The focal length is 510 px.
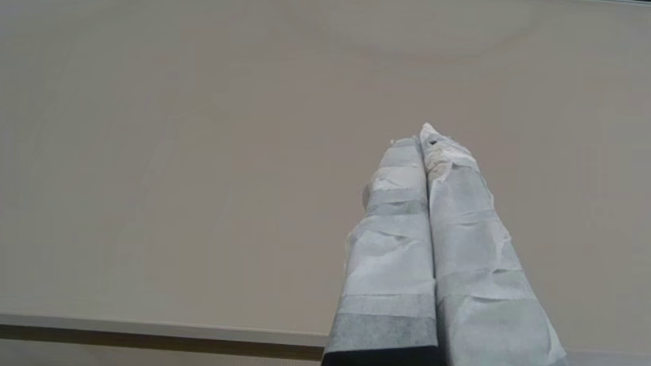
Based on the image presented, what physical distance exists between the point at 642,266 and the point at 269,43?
0.26 meters

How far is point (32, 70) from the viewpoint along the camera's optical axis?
33.3 cm

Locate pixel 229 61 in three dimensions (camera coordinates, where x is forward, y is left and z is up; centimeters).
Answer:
(32.8, 5.9, 7.7)

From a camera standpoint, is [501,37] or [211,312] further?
[501,37]

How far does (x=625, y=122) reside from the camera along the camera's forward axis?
28.5 centimetres

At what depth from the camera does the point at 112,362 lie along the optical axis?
0.769 ft

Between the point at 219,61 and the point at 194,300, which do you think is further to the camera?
the point at 219,61

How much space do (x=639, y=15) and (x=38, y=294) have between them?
40.3cm

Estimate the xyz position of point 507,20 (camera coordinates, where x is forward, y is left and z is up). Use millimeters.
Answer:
(337, -126, 113)

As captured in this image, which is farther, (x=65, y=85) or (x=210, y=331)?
(x=65, y=85)

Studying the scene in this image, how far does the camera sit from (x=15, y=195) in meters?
0.28

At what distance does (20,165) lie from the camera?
293 mm

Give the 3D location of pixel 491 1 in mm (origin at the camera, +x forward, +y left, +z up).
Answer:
(348, -119, 129)

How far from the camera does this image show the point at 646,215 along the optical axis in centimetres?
25.1

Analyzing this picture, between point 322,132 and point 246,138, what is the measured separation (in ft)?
0.14

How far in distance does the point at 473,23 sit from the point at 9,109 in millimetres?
293

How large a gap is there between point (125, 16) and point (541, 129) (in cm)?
28.2

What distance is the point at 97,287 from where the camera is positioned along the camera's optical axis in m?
0.25

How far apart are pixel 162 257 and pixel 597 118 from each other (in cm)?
25.5

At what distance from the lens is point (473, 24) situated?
336mm

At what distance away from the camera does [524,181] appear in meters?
0.27
